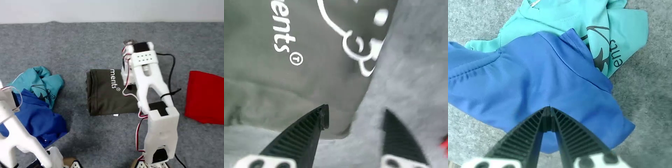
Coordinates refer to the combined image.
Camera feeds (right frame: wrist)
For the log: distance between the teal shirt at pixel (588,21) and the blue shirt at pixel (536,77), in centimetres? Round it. 10 centimetres.
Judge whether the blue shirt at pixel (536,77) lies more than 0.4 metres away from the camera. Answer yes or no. No.
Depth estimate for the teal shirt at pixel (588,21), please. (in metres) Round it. 0.20 metres.
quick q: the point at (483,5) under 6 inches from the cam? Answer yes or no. No.
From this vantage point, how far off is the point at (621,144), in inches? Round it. 10 inches.
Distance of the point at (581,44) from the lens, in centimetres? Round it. 20 centimetres.
